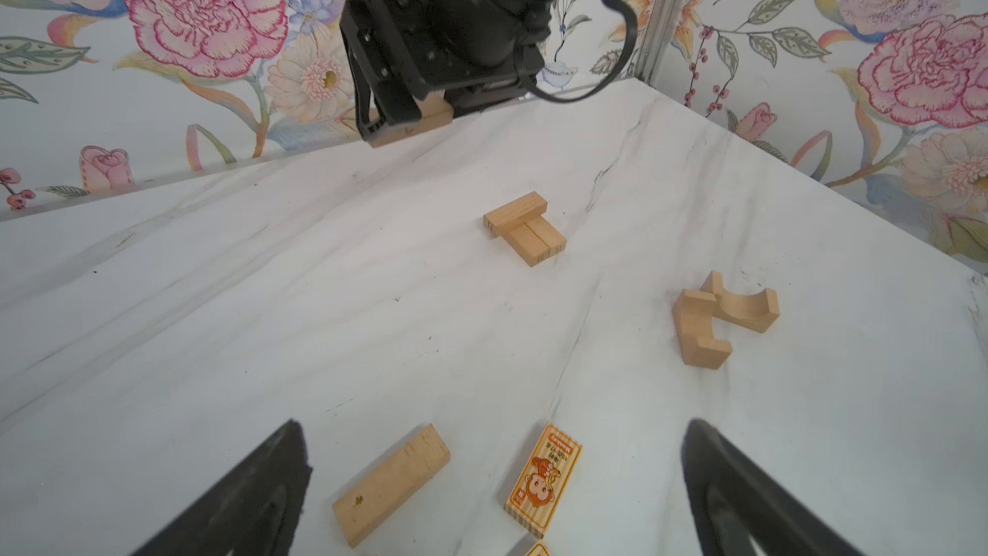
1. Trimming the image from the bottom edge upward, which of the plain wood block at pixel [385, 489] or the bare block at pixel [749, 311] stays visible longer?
The bare block
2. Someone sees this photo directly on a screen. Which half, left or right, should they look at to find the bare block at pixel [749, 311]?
Right
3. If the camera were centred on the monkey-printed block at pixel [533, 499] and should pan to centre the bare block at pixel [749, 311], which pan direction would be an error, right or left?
Left
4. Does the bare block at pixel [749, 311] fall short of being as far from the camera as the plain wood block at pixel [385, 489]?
No
